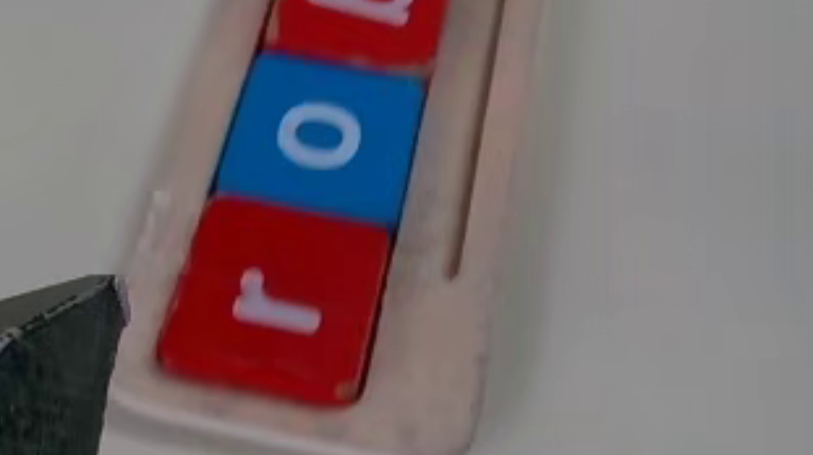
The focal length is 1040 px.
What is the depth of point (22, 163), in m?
0.174
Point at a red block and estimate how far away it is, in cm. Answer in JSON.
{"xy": [278, 286], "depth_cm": 16.4}
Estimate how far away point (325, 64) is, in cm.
18.7
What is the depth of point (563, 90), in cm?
19.6
